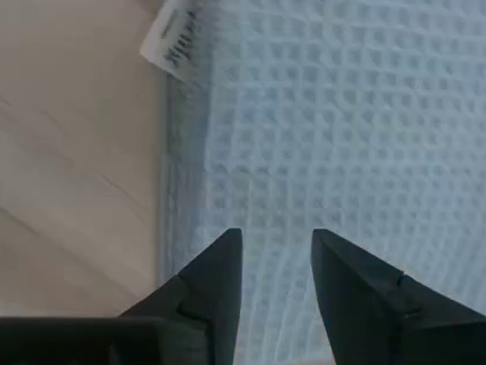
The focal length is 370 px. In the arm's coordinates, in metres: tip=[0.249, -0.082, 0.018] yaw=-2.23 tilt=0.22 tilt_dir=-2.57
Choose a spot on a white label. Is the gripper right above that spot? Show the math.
White label: at (167, 42)
Where the gripper would land: (255, 199)
Offset right in the picture ~ -0.026 m
Offset up in the picture ~ 0.053 m
Picture right, in the arm's axes = (cos(yaw), sin(yaw)) = (cos(-2.23), sin(-2.23)) = (-0.612, -0.790)
Picture up, in the arm's axes = (-sin(yaw), cos(yaw)) = (0.790, -0.612)
Move = offset right * picture right + offset up * picture up = -0.026 * (-0.612, -0.790) + 0.053 * (0.790, -0.612) = (0.058, -0.012) m
New position = tip + move = (0.249, -0.082) + (0.058, -0.012) = (0.307, -0.094) m
Length of the move = sqrt(0.058**2 + (-0.012)**2) = 0.059 m
Lined up (within 0.02 m)? 0.059 >= 0.02, so no
